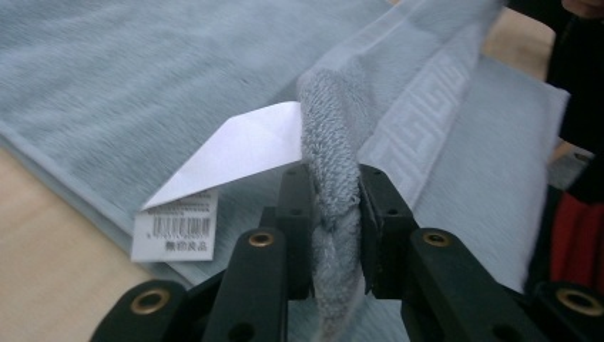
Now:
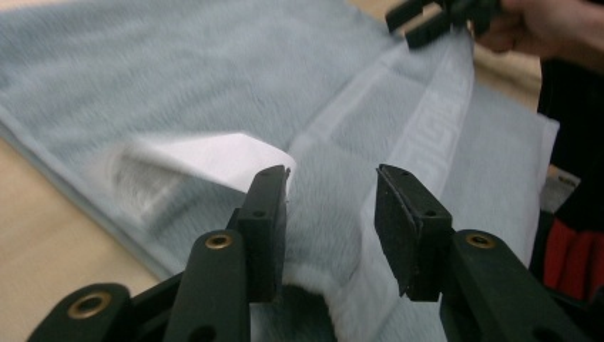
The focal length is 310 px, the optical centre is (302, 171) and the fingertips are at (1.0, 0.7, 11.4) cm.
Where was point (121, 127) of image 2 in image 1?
[97, 110]
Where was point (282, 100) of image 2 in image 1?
[267, 77]
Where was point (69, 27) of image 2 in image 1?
[44, 12]
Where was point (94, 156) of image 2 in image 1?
[69, 140]
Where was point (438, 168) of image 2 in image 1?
[434, 135]
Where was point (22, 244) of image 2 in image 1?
out of view
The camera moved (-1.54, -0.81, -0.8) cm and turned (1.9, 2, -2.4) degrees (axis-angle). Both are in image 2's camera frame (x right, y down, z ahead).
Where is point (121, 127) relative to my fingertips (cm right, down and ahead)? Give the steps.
In image 1: (97, 110)
Lens distortion: small
With the camera's turn undone = (97, 110) rotated by (-1.9, -2, 2.4) degrees = (85, 110)
Shift in x = 85 - 121 = -36 px
Pixels from centre = 85 - 302 = -217 px
Depth = (focal length * move right - pixels from centre * move ahead) / shift = (310 * (-1.54) - (-217) * (-0.8)) / (-36) = (-477.4 - 173.6) / (-36) = -651 / (-36) = 18.1 cm
Right of the camera = (x - centre x) * depth / focal length = (121 - 302) * 18.1 / 310 = -10.6 cm
Down from the camera = (y - centre y) * depth / focal length = (127 - 171) * 18.1 / 310 = -2.6 cm
Offset = (right, down, depth) - fingertips = (-10.6, -2.6, 18.1) - (1.0, 0.7, 11.4) = (-11.6, -3.3, 6.7) cm
Would the fingertips close on that exact spot? no
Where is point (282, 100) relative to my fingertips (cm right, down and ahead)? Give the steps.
In image 1: (267, 77)
Lens distortion: small
With the camera's turn undone = (267, 77) rotated by (-1.9, -2, 2.4) degrees = (260, 86)
Shift in x = 260 - 282 = -22 px
Pixels from centre = 260 - 302 = -42 px
Depth = (focal length * move right - pixels from centre * move ahead) / shift = (310 * (-1.54) - (-42) * (-0.8)) / (-22) = (-477.4 - 33.6) / (-22) = -511 / (-22) = 23.2 cm
Right of the camera = (x - centre x) * depth / focal length = (282 - 302) * 23.2 / 310 = -1.5 cm
Down from the camera = (y - centre y) * depth / focal length = (100 - 171) * 23.2 / 310 = -5.3 cm
Offset = (right, down, depth) - fingertips = (-1.5, -5.3, 23.2) - (1.0, 0.7, 11.4) = (-2.5, -6.0, 11.8) cm
Would the fingertips close on that exact spot? no
